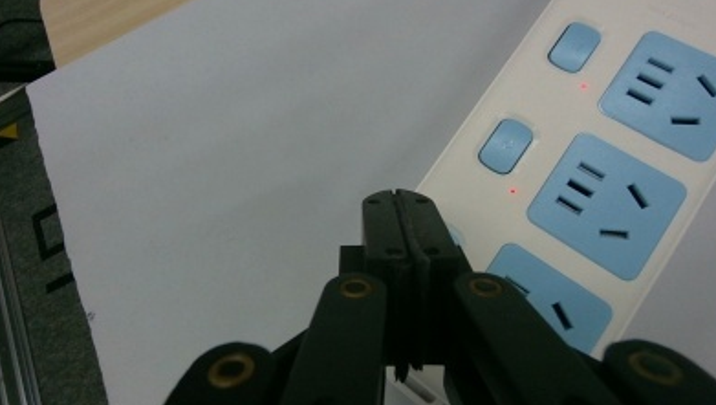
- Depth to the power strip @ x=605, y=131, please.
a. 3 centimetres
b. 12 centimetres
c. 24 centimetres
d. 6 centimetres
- b.
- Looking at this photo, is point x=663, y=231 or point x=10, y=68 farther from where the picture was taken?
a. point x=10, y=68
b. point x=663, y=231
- a.
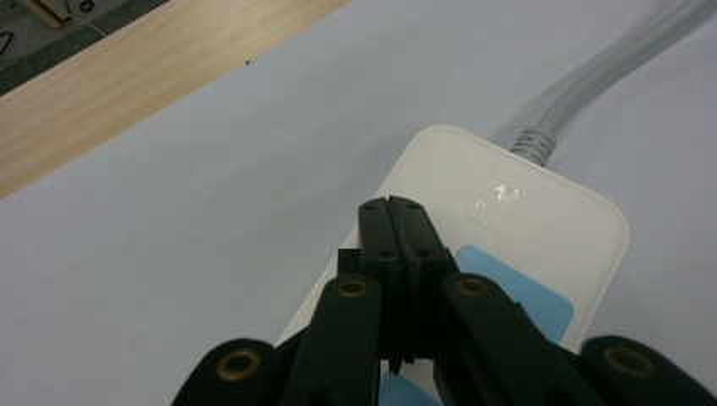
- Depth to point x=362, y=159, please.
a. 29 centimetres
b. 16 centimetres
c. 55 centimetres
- b.
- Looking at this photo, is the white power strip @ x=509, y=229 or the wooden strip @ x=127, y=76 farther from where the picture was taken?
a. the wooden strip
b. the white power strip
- a.
